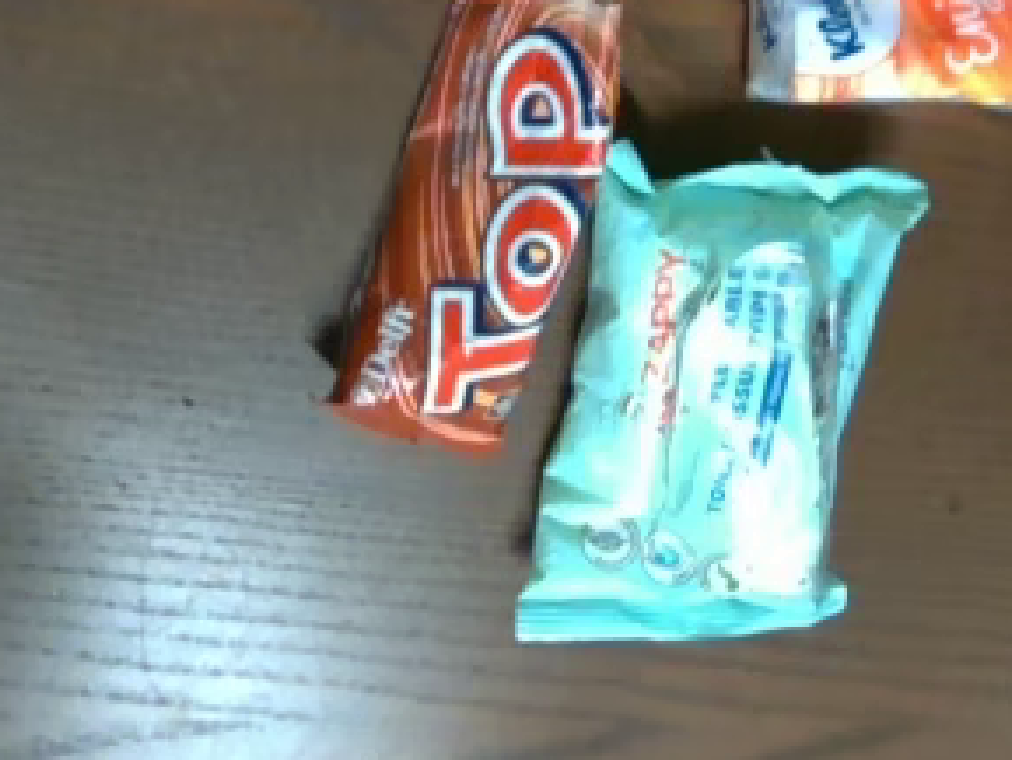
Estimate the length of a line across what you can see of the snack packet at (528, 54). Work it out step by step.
Physical span: about 3.9 cm
Edge pixels: (447, 26), (613, 83)
Apparent span = sqrt((613 - 447)^2 + (83 - 26)^2) = 176 px
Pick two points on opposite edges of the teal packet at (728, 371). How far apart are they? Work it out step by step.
Physical span: about 12.2 cm
Edge pixels: (676, 638), (770, 163)
Apparent span = sqrt((770 - 676)^2 + (638 - 163)^2) = 484 px
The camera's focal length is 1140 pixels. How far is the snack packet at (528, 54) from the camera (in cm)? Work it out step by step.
Distance from the camera = focal length * physical span / apparent span = 1140 * 3.9 / 176 = 25.3 cm
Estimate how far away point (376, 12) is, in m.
0.258
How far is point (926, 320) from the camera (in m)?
0.307
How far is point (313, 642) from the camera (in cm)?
29.6
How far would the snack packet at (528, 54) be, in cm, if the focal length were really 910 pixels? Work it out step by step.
Distance from the camera = focal length * physical span / apparent span = 910 * 3.9 / 176 = 20.2 cm
